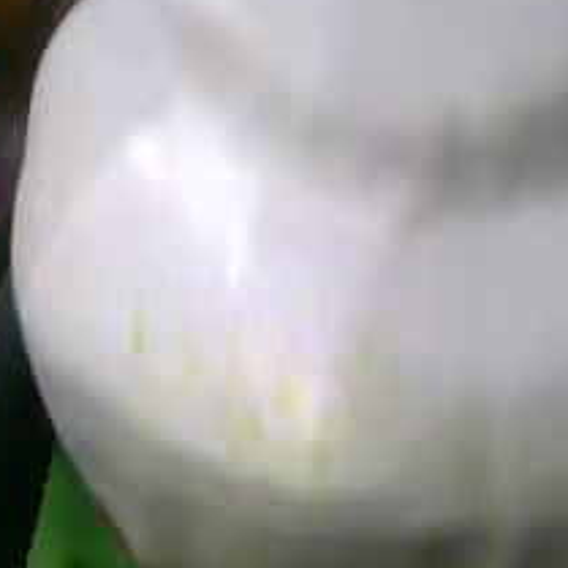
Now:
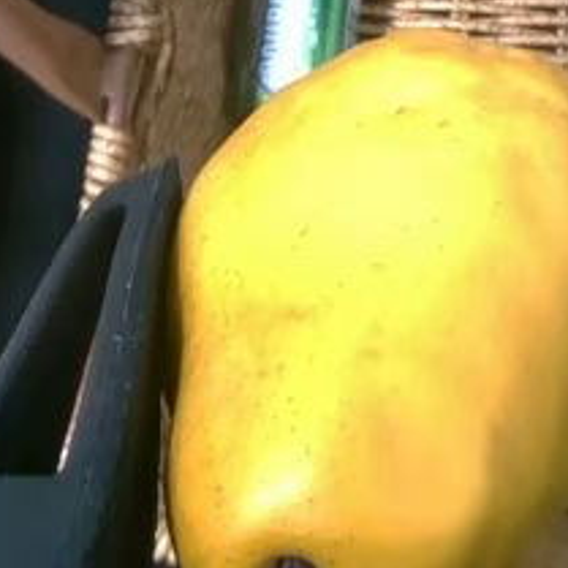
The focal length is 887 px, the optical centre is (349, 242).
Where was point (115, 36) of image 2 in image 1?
out of view
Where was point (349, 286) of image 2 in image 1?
out of view
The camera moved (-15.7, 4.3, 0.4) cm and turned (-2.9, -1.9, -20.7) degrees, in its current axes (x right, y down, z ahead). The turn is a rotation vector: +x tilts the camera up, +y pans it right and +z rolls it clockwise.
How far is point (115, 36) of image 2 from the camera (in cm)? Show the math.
Same point in image 1: out of view, so can't triangulate
Depth ≈ 17.9 cm
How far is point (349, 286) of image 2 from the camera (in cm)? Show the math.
Same point in image 1: out of view, so can't triangulate
Depth ≈ 9.5 cm
